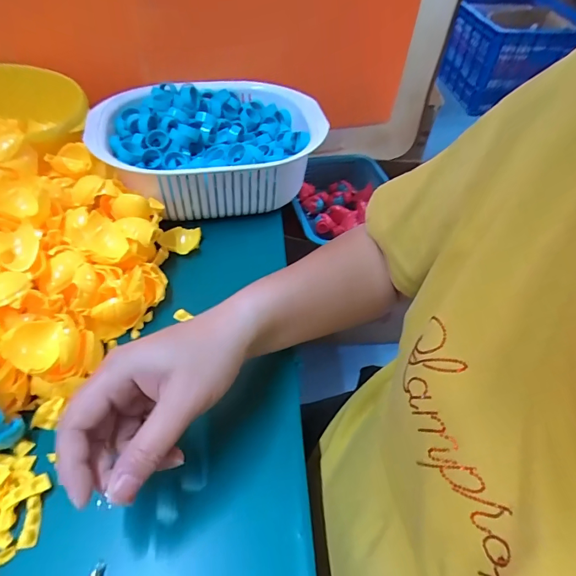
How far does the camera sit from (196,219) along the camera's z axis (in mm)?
477

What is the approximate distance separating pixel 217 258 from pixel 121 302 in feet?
0.438

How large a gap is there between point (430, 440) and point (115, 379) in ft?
0.601

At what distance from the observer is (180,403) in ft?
0.770

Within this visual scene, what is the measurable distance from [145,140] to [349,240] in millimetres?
262

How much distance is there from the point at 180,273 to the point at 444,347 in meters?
0.287

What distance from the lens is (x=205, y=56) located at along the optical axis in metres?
0.579

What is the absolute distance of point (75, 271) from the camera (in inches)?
13.58

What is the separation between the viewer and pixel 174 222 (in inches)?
18.21

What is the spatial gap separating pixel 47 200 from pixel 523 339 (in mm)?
382

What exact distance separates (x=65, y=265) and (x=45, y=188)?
0.285ft

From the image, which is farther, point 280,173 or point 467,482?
point 280,173

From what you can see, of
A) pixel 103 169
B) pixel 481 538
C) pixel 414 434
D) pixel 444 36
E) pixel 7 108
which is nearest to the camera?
pixel 481 538

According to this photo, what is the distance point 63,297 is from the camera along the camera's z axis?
347 mm

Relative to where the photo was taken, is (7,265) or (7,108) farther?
(7,108)

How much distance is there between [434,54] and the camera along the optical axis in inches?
40.92

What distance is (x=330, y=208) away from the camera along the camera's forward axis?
3.434 feet

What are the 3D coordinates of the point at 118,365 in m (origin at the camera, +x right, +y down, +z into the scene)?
(-0.099, 0.045, 0.239)

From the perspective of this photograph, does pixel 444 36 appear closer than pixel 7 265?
No

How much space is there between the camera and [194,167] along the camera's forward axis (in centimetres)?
41.0

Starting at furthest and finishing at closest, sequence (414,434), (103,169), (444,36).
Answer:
(444,36) → (103,169) → (414,434)

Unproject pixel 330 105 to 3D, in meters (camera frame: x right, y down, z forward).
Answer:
(0.058, -0.252, 0.568)

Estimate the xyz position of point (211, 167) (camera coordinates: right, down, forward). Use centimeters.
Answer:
(-7.7, -12.1, 41.3)
